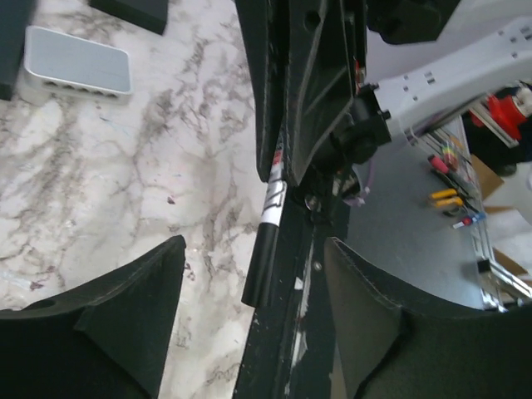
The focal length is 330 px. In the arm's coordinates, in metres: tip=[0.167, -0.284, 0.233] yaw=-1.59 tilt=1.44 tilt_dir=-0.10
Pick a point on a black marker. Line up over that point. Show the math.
Black marker: pixel (255, 295)
Going straight down, the gripper lands at: (142, 324)
Offset right in the image ≈ 0.009 m
Offset up in the image ≈ -0.019 m (measured in the arm's xy plane; from this camera angle, the point appears above the landing spot)
Image right, in the arm's axes = (cos(yaw), sin(yaw)) = (cos(-1.59), sin(-1.59)) = (-0.019, -1.000)
Image up, in the arm's axes = (-sin(yaw), cos(yaw)) = (1.000, -0.019)
Move = offset right * image right + offset up * image up = 0.009 * (-0.019, -1.000) + (-0.019) * (1.000, -0.019) = (-0.019, -0.009) m
Goal = tip + move = (0.167, -0.284) + (-0.019, -0.009) = (0.148, -0.293) m
Length of the move = sqrt((-0.019)^2 + (-0.009)^2) = 0.021 m
Lined up before moving (within 0.02 m)? 0.021 >= 0.02, so no
